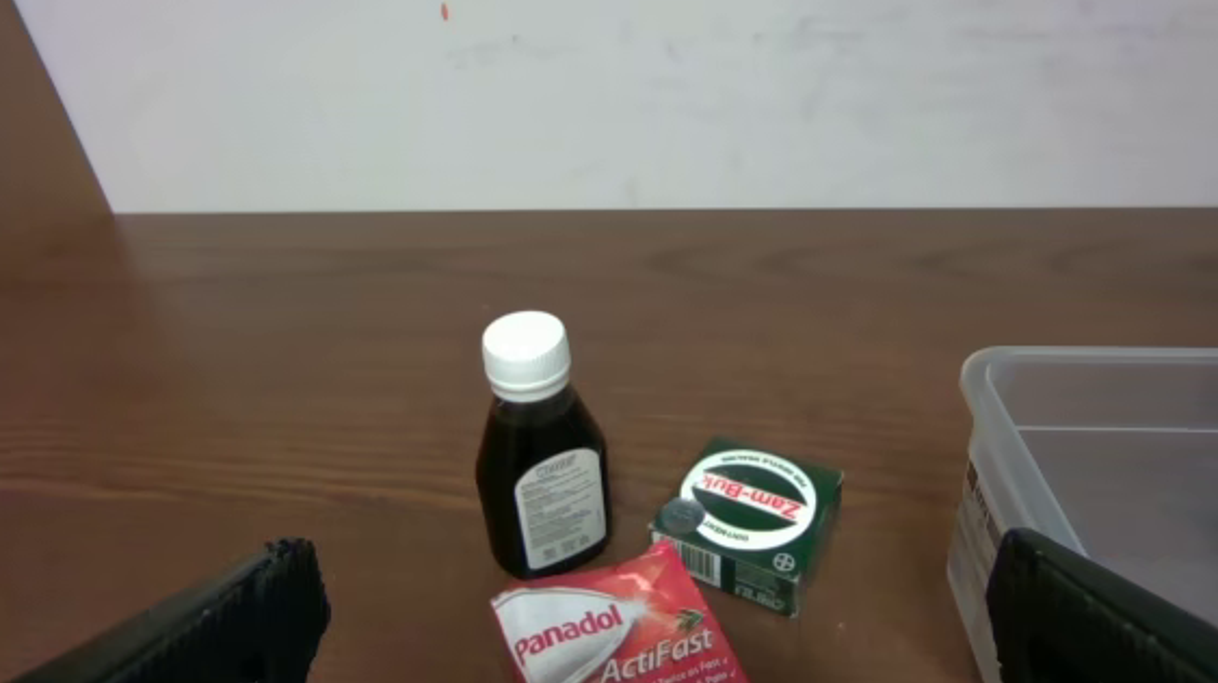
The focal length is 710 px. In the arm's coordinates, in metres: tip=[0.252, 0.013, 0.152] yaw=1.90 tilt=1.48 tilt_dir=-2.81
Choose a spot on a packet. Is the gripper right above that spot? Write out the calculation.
Packet: pixel (617, 643)
Spot straight below the gripper: below the picture
Offset right in the picture ≈ -0.009 m
Offset up in the picture ≈ 0.076 m
Picture right, in the arm's axes = (cos(yaw), sin(yaw)) = (cos(1.90), sin(1.90)) = (-0.323, 0.946)
Picture up, in the arm's axes = (-sin(yaw), cos(yaw)) = (-0.946, -0.323)
Move = offset right · picture right + offset up · picture up = -0.009 · (-0.323, 0.946) + 0.076 · (-0.946, -0.323) = (-0.069, -0.033) m
Target = tip + move = (0.252, 0.013) + (-0.069, -0.033) = (0.183, -0.020) m
Distance to move = √((-0.069)² + (-0.033)²) = 0.076 m
Lined up (within 0.02 m)? 0.076 ≥ 0.02, so no
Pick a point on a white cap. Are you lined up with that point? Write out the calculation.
White cap: pixel (526, 351)
Spot straight below the gripper: below the picture
Offset right in the picture ≈ -0.040 m
Offset up in the picture ≈ 0.139 m
Picture right, in the arm's axes = (cos(yaw), sin(yaw)) = (cos(1.90), sin(1.90)) = (-0.323, 0.946)
Picture up, in the arm's axes = (-sin(yaw), cos(yaw)) = (-0.946, -0.323)
Move = offset right · picture right + offset up · picture up = -0.040 · (-0.323, 0.946) + 0.139 · (-0.946, -0.323) = (-0.119, -0.083) m
Target = tip + move = (0.252, 0.013) + (-0.119, -0.083) = (0.133, -0.070) m
Distance to move = √((-0.119)² + (-0.083)²) = 0.145 m
Lined up (within 0.02 m)? 0.145 ≥ 0.02, so no
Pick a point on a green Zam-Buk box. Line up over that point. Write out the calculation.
Green Zam-Buk box: pixel (747, 517)
Spot straight below the gripper: below the picture
Offset right in the picture ≈ 0.041 m
Offset up in the picture ≈ 0.136 m
Picture right, in the arm's axes = (cos(yaw), sin(yaw)) = (cos(1.90), sin(1.90)) = (-0.323, 0.946)
Picture up, in the arm's axes = (-sin(yaw), cos(yaw)) = (-0.946, -0.323)
Move = offset right · picture right + offset up · picture up = 0.041 · (-0.323, 0.946) + 0.136 · (-0.946, -0.323) = (-0.142, -0.005) m
Target = tip + move = (0.252, 0.013) + (-0.142, -0.005) = (0.110, 0.008) m
Distance to move = √((-0.142)² + (-0.005)²) = 0.142 m
Lined up to begin with (within 0.02 m)? 0.142 ≥ 0.02, so no
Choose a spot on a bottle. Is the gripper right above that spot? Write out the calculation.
Bottle: pixel (539, 463)
Spot straight below the gripper: below the picture
Offset right in the picture ≈ -0.038 m
Offset up in the picture ≈ 0.129 m
Picture right, in the arm's axes = (cos(yaw), sin(yaw)) = (cos(1.90), sin(1.90)) = (-0.323, 0.946)
Picture up, in the arm's axes = (-sin(yaw), cos(yaw)) = (-0.946, -0.323)
Move = offset right · picture right + offset up · picture up = -0.038 · (-0.323, 0.946) + 0.129 · (-0.946, -0.323) = (-0.110, -0.078) m
Target = tip + move = (0.252, 0.013) + (-0.110, -0.078) = (0.142, -0.065) m
Distance to move = √((-0.110)² + (-0.078)²) = 0.135 m
Lined up (within 0.02 m)? 0.135 ≥ 0.02, so no
